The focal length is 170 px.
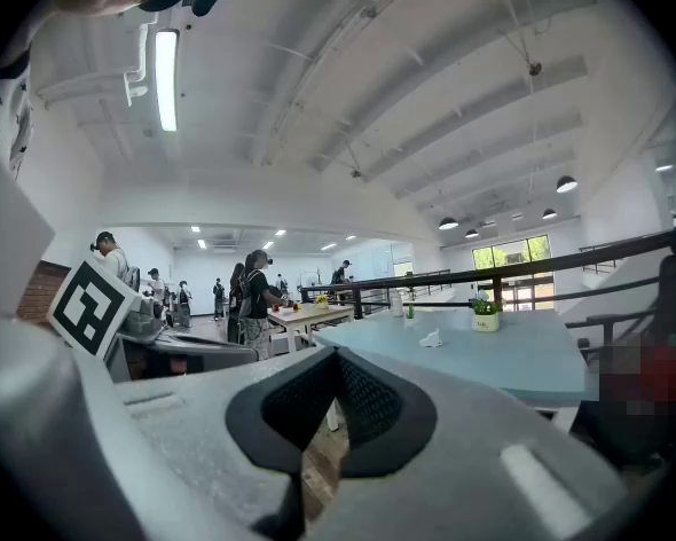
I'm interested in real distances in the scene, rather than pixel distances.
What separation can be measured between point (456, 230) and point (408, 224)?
7.764 feet

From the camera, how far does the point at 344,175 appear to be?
13.107 feet

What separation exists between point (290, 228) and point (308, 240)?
104.04 inches

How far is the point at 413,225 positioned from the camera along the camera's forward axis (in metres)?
5.47

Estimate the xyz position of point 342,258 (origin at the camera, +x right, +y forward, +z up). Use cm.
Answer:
(14.1, 618.9, 43.1)

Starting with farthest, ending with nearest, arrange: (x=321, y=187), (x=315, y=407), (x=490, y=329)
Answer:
(x=321, y=187)
(x=490, y=329)
(x=315, y=407)

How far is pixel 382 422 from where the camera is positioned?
0.07 m

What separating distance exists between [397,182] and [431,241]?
274.9 cm

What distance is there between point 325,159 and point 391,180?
6.654ft

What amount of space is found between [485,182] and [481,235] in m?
2.18

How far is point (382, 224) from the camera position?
4.70 m

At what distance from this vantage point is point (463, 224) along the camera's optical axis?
223.17 inches

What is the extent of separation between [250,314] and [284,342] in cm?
105.1

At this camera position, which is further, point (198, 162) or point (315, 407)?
point (198, 162)

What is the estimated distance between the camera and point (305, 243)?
233.00 inches

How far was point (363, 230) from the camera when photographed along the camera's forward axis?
4292 mm

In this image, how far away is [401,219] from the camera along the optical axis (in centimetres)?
519.1

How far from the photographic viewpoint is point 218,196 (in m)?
2.52

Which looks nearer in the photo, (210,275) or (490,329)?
(490,329)

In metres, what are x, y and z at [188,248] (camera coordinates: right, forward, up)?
(-5.527, 5.222, 0.778)

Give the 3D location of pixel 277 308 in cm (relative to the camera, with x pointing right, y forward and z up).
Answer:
(-79.3, 220.6, -51.1)

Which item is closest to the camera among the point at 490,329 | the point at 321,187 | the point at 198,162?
the point at 490,329

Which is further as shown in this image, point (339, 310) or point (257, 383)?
point (339, 310)
